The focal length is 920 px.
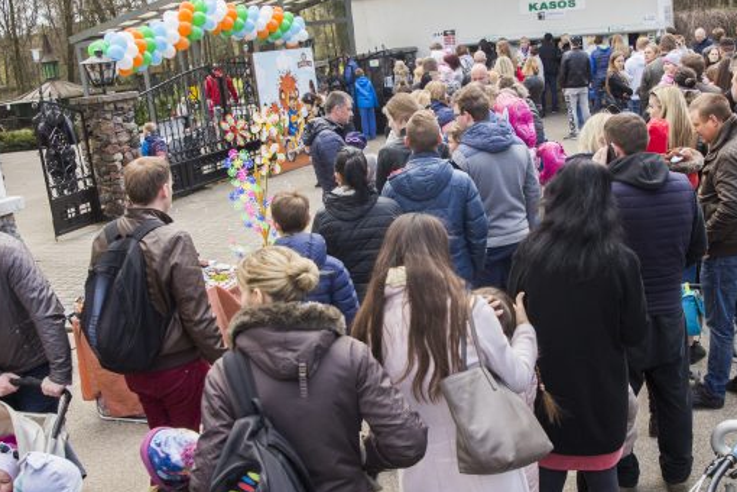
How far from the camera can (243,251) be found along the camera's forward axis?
6053mm

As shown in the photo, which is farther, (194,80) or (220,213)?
(194,80)

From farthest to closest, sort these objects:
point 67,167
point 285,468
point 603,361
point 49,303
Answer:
point 67,167 > point 49,303 > point 603,361 > point 285,468

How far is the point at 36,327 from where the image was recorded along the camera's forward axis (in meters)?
4.56

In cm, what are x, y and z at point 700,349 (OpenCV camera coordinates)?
(236, 74, 641)

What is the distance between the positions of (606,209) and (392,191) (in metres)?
1.95

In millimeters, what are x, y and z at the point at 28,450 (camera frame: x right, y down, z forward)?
(-1404, 848, 3924)

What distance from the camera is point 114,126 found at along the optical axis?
13.5 m

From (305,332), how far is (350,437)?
352 mm

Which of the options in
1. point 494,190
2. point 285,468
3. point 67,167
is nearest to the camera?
point 285,468

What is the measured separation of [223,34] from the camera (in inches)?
637

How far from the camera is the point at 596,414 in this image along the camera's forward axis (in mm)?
3546

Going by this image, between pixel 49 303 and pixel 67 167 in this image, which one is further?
pixel 67 167

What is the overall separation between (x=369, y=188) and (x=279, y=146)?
222 cm

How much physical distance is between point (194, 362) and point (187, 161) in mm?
12015

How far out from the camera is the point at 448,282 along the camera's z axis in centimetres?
299

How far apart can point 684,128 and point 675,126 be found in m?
0.06

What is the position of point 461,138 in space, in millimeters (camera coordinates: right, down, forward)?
(624, -716, 6125)

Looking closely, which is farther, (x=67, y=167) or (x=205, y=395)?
(x=67, y=167)

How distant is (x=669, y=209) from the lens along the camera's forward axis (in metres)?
4.31

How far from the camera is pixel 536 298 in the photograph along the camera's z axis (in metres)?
3.59

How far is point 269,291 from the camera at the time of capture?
280cm

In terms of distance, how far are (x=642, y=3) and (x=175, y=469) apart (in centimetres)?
2130
